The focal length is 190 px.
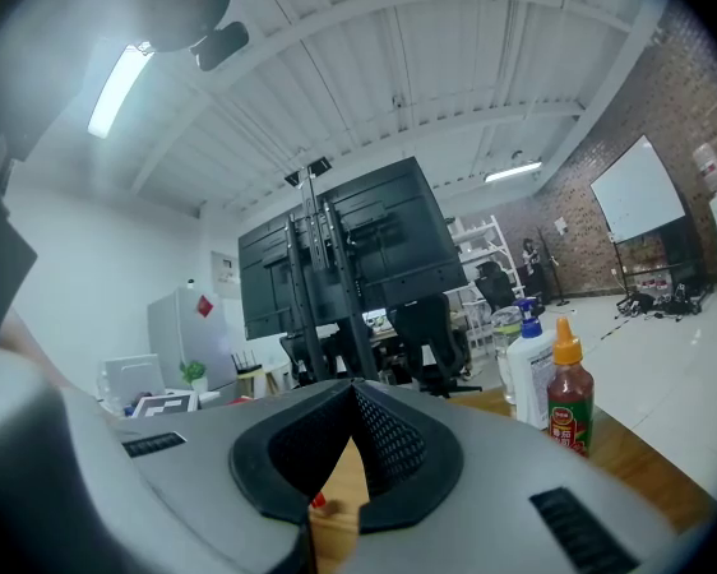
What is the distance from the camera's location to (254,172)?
7.099 feet

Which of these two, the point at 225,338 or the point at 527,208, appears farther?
the point at 527,208

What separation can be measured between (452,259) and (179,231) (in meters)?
3.00

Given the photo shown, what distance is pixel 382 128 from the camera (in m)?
2.03

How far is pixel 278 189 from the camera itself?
8.594ft

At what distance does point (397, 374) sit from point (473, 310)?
1.60 m

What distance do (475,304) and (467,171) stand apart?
104.94 inches

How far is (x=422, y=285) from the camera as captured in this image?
798 mm

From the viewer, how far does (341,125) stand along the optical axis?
187.3 cm

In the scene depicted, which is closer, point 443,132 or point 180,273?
point 180,273

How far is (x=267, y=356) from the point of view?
2553mm

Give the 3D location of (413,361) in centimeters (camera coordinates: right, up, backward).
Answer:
(49.1, -66.0, -163.0)

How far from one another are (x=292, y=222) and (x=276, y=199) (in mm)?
2154

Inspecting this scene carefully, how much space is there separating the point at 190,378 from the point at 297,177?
1.38 m

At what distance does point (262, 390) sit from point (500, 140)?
5.26 m

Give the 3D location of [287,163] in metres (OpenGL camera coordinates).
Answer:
(-0.930, 1.627, -2.217)

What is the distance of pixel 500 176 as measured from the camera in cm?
278.3

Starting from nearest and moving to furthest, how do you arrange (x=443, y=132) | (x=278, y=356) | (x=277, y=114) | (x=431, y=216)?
(x=431, y=216) < (x=277, y=114) < (x=443, y=132) < (x=278, y=356)

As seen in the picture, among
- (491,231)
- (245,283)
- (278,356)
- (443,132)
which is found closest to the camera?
(245,283)

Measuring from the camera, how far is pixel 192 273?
1974 mm

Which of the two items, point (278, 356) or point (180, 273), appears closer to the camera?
point (180, 273)

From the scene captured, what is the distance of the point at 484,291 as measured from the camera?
88.58 inches

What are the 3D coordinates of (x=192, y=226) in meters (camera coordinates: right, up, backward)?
(-2.277, 0.825, -2.098)
